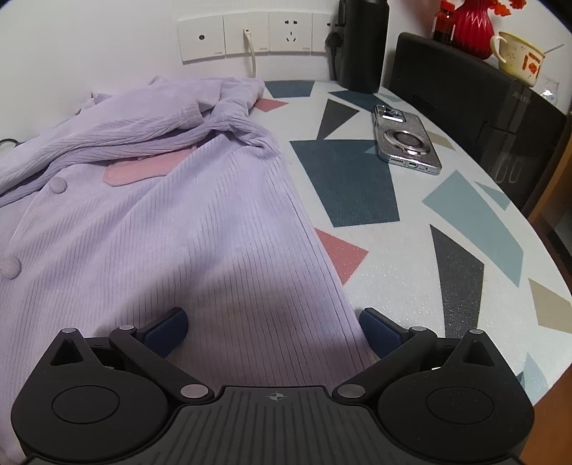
Tell me the distance between the spot at [192, 222] and the spot at [165, 323]. Measure in inches. Answer in JSON.
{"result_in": 3.7}
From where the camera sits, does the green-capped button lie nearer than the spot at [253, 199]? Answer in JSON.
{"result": null}
Can the camera see the phone right now? Answer in JSON.
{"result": true}
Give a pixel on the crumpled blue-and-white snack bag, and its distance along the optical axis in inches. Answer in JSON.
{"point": null, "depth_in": null}
